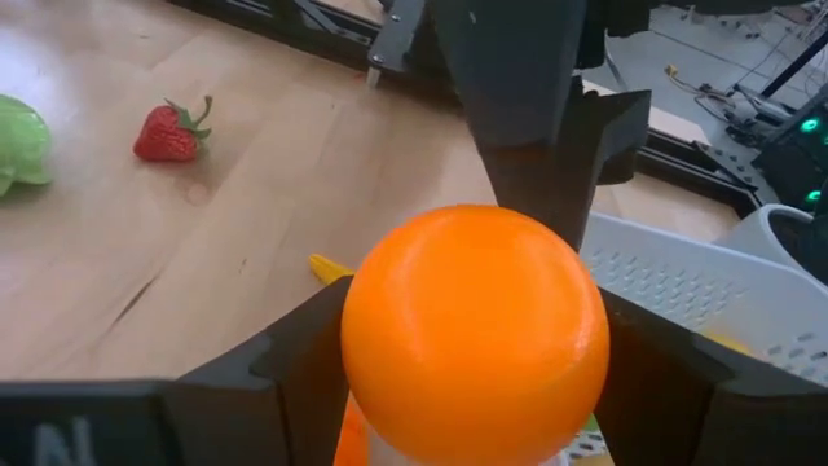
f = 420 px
Does the basket @ (714, 289) appear somewhere other than left of the photo's centre?
=> yes
Suppose you trimmed away the right half of the picture. Would most of the basket @ (714, 289) remain?
=> no
